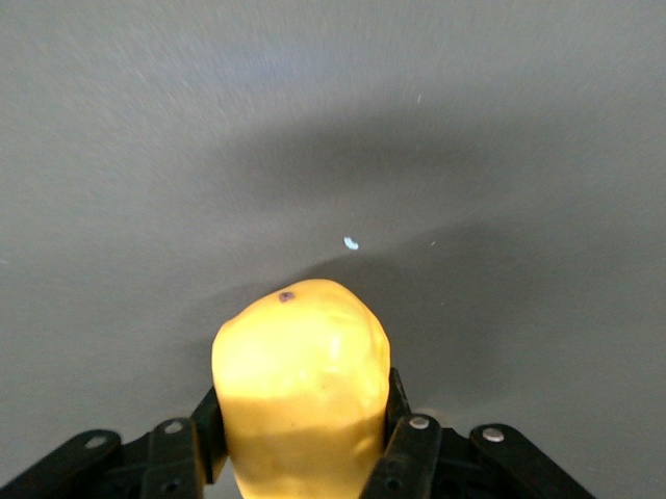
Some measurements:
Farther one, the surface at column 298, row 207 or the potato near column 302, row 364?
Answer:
The surface at column 298, row 207
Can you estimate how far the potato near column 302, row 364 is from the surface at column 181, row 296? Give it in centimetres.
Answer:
7.0 cm
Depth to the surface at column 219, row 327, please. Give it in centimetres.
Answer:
16.9 cm
